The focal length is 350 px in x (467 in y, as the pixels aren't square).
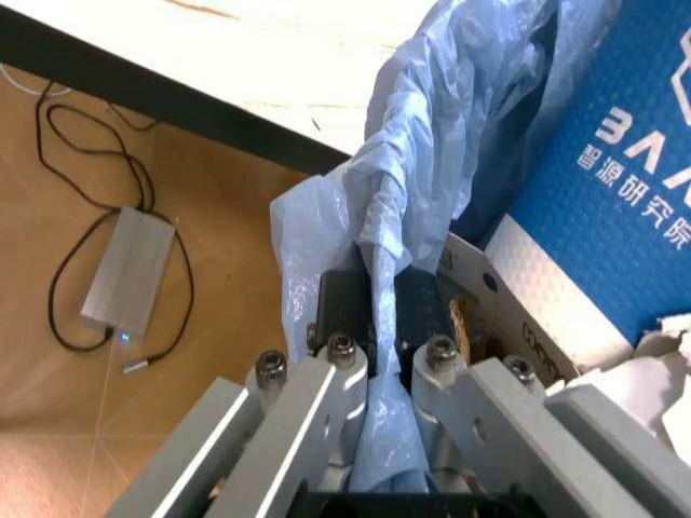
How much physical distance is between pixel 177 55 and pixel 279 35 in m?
0.097

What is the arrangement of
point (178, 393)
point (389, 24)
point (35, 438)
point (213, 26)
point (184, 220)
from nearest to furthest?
point (213, 26)
point (389, 24)
point (35, 438)
point (178, 393)
point (184, 220)

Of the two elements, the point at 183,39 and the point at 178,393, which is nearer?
the point at 183,39

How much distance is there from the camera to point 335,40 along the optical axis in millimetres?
343

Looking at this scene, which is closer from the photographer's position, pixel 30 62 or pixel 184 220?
pixel 30 62

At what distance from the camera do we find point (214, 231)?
3.440 ft

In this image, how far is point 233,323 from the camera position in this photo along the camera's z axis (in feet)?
3.178

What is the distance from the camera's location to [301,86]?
0.289m

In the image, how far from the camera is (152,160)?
1.033 meters

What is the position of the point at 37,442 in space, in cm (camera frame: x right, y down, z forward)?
(-58.8, 26.0, 66.7)

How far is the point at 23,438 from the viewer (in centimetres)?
66.0

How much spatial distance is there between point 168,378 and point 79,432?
0.597 feet

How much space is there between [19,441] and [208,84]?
747 mm

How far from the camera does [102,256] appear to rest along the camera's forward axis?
0.855 metres

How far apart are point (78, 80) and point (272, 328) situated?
2.714 feet

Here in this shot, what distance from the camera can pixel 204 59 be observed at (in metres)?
0.245

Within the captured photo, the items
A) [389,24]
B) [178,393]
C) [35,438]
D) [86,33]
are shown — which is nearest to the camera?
[86,33]

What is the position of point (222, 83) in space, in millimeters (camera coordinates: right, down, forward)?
(-85, -95, 247)

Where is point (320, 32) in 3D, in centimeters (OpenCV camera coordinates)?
(-2.2, -16.6, 33.5)

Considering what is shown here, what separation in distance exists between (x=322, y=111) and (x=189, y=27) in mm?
107

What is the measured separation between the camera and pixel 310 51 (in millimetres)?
315

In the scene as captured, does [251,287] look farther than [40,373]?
Yes

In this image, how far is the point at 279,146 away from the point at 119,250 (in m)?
0.748
